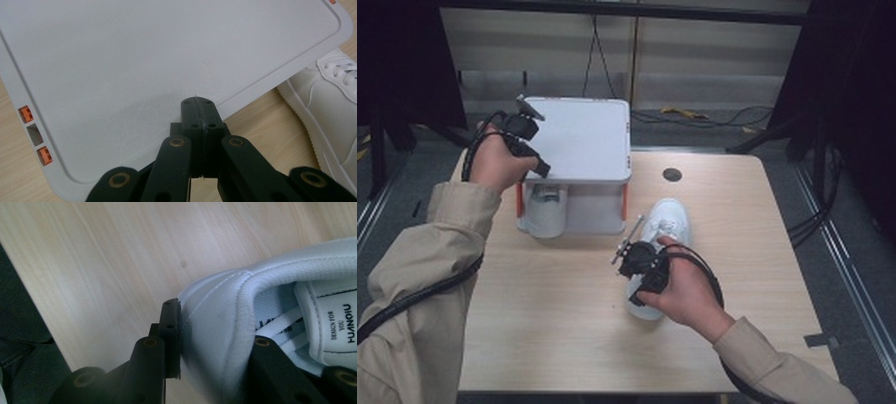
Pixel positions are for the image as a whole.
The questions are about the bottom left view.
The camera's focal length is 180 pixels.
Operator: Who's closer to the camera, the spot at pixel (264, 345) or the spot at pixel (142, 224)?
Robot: spot at pixel (264, 345)
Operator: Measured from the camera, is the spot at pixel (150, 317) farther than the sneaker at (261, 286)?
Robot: Yes.
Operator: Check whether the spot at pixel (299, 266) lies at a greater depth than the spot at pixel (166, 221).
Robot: No.
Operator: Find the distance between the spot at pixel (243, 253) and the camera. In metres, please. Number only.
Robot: 0.179
